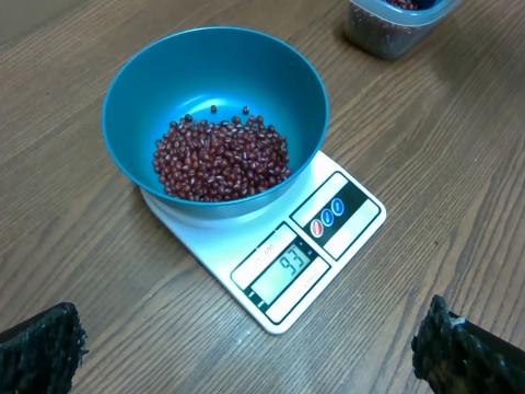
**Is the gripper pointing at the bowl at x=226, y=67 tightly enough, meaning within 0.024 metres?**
No.

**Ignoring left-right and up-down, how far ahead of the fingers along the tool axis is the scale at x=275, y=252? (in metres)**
0.176 metres.

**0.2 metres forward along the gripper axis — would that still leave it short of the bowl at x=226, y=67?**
Yes.

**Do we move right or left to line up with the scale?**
Right.

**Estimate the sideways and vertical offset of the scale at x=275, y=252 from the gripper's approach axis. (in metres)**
Right by 0.016 metres / down by 0.099 metres.

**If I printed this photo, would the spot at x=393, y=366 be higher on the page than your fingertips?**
No.

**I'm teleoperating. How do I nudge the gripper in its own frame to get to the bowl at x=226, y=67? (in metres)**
Left by 0.027 metres / up by 0.036 metres / forward by 0.274 metres.

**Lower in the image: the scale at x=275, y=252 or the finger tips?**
The finger tips.

